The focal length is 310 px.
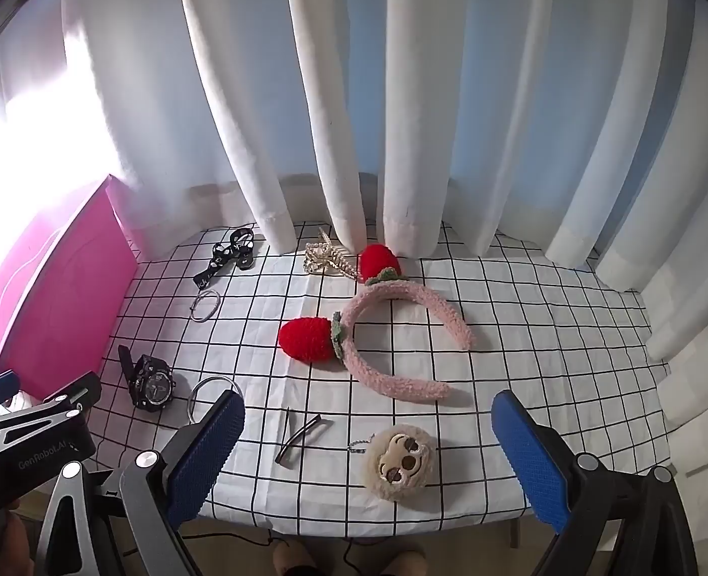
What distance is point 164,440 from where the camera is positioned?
0.277m

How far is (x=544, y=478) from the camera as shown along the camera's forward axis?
2.39 inches

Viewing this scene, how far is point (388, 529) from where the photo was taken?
224 millimetres

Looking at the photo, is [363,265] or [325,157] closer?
[325,157]

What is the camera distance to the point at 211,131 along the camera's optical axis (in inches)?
15.40

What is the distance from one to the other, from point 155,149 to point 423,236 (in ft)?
1.390

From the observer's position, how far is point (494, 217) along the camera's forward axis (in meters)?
0.388

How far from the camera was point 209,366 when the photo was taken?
34.2 cm

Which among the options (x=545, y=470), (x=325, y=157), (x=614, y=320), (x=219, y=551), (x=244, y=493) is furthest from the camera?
(x=219, y=551)

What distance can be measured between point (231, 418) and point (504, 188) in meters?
0.390

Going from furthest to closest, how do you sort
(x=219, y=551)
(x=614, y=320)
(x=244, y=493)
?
1. (x=219, y=551)
2. (x=614, y=320)
3. (x=244, y=493)

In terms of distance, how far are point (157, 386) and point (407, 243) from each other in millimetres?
370

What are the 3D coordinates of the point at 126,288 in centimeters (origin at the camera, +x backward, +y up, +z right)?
(-42.5, 0.8, -38.9)

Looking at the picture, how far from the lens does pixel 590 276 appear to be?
1.380 ft

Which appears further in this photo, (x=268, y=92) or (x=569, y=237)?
(x=569, y=237)

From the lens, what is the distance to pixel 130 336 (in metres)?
0.371

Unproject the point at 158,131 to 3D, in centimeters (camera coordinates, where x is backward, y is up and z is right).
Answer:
(-35.4, 24.2, -29.5)

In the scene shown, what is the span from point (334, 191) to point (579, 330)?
1.282 feet

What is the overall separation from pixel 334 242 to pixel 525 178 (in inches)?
12.24

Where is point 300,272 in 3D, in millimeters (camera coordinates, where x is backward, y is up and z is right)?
(-433, 22, -75)

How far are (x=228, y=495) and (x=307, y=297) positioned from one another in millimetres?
261

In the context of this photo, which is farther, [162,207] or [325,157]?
[162,207]

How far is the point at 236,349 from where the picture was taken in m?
0.355
